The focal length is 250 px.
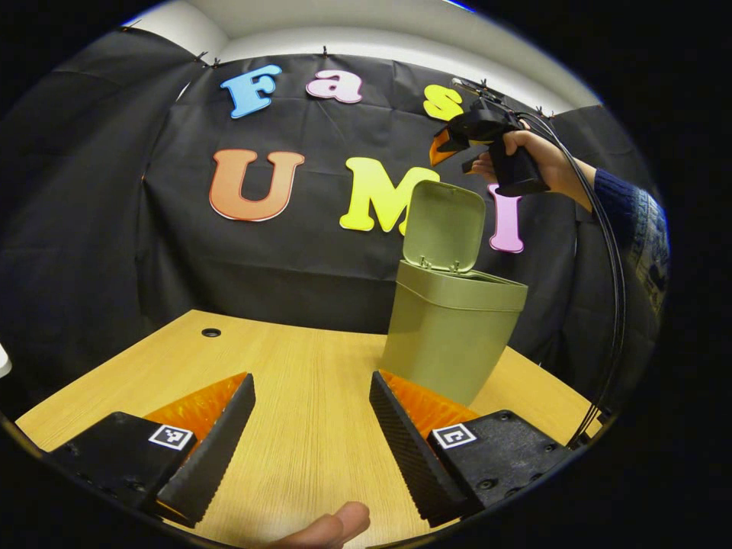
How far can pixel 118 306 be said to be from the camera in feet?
1.57

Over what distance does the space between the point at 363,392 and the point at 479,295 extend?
0.29 meters

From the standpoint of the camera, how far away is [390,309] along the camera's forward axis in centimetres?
81.5

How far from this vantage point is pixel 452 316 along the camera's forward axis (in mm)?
317

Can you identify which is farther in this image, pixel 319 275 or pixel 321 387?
pixel 319 275

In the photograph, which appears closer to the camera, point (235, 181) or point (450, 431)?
point (450, 431)

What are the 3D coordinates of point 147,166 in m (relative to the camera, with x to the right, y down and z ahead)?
(-0.745, -0.464, 0.523)

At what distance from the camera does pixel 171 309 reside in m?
0.62

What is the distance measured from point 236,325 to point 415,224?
0.54m

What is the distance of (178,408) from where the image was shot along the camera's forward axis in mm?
72

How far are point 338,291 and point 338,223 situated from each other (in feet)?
0.80

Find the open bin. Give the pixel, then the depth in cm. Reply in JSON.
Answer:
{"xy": [451, 335], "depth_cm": 32.3}

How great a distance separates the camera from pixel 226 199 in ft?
2.11

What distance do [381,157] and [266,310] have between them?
2.342 feet

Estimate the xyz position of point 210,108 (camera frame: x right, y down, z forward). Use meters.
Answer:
(-0.536, -0.738, 0.574)

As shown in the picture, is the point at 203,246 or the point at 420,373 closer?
the point at 420,373

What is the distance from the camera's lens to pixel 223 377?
35.5 cm

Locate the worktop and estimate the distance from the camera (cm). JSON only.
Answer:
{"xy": [289, 366], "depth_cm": 45.8}

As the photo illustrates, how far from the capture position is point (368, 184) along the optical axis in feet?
2.55
